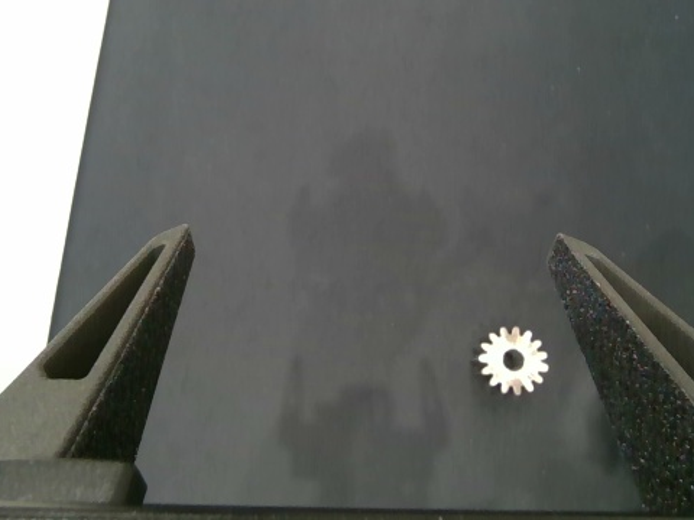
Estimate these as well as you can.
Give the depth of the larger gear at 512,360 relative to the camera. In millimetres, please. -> Approximately 391 mm.
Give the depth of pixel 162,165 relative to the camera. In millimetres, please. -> Approximately 444 mm.
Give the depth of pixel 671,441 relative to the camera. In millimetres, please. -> Approximately 80 mm.
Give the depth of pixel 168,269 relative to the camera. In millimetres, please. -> Approximately 102 mm.
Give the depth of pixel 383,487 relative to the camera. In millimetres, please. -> Approximately 370 mm.
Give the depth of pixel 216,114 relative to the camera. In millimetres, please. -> Approximately 456 mm.
